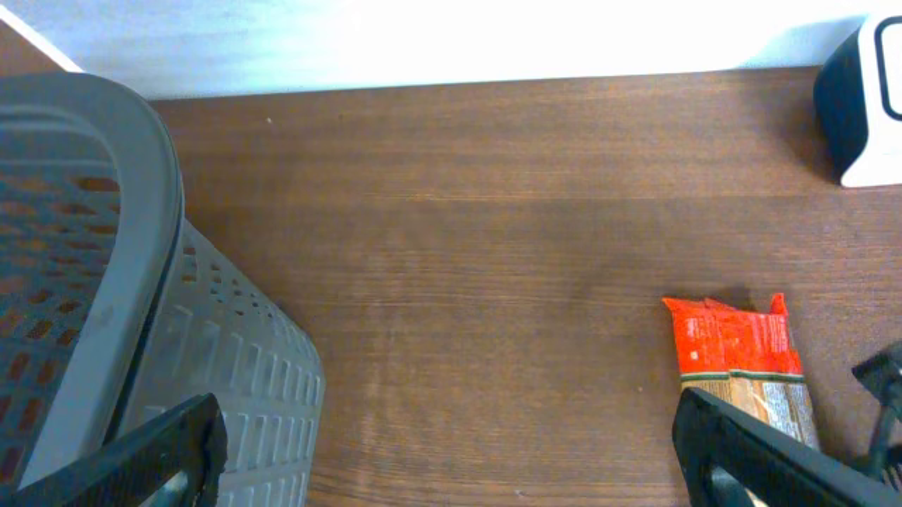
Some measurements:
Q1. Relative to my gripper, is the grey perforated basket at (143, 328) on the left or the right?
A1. Left!

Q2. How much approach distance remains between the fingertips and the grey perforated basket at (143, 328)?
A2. I'd say 4.5 cm.

